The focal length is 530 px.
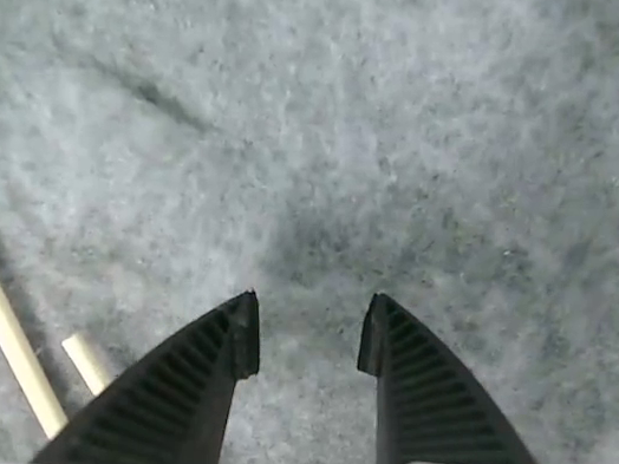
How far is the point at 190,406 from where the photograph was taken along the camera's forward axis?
9.2 cm

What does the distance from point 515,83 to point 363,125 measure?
3.6cm

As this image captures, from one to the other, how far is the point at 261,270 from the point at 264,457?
51 millimetres

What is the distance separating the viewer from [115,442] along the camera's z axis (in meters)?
0.08

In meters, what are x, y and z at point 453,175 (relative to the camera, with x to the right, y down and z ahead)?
(0.034, -0.013, 0.128)

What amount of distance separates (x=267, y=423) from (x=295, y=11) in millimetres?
102

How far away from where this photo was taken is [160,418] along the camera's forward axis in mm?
88

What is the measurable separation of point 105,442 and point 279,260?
0.06m

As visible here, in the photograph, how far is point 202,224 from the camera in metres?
0.13

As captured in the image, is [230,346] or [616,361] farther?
[616,361]

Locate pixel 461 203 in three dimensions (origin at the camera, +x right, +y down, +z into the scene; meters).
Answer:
(0.036, -0.007, 0.130)

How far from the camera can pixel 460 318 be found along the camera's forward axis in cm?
13.6

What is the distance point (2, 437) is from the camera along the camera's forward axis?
139 mm

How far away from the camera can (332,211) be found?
129mm

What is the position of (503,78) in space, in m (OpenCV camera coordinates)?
(0.044, -0.035, 0.124)

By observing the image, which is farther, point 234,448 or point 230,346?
point 234,448

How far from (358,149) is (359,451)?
0.08 meters

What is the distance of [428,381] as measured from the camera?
0.323 ft

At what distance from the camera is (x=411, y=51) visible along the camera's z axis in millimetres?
121

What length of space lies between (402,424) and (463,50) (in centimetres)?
8.2
